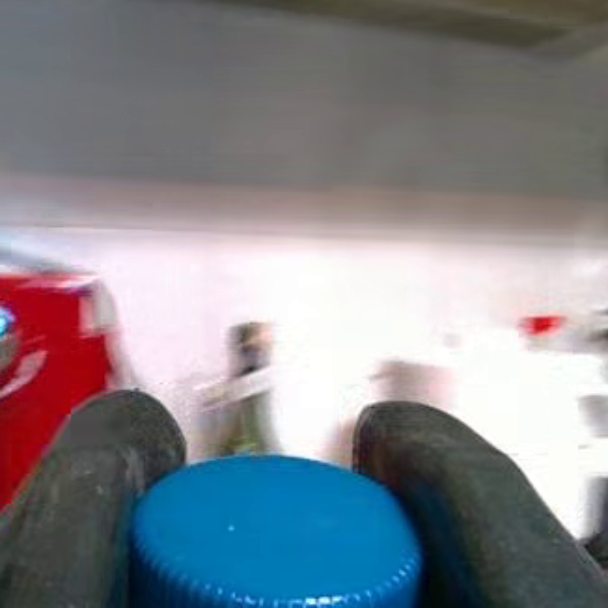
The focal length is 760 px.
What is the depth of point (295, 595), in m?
0.064
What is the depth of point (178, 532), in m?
0.072
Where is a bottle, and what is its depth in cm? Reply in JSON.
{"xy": [250, 428], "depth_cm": 70.1}
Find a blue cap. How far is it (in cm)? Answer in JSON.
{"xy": [278, 564], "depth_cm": 6.8}
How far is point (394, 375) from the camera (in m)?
0.702
